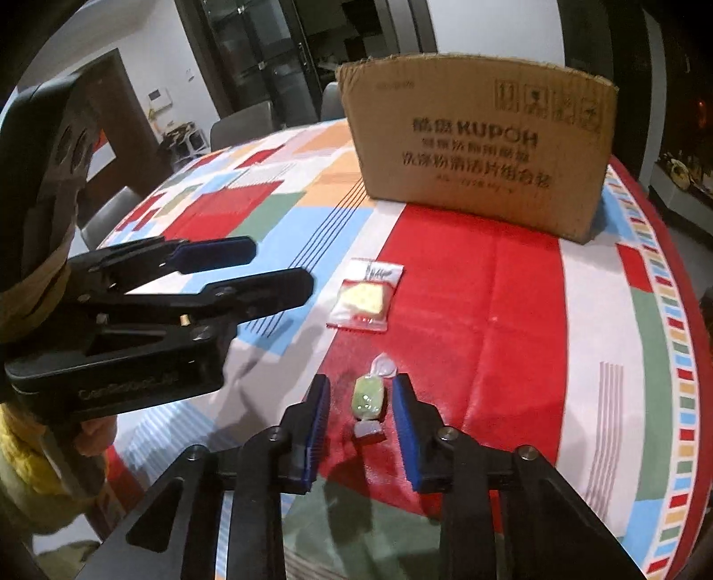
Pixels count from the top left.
<question>Please report the distance between the lens and the spot at pixel (191,203). Measure in inches. Roughly is fine. Number only.</question>
<answer>19</answer>
<question>What depth would a depth sensor at the camera report for the spot at pixel (331,226) in inches? Roughly is fine. Number only.</question>
<answer>11</answer>
<question>Find the depth of the spot at pixel (441,145). Measure in inches. Roughly is fine. Number only.</question>
<answer>8</answer>
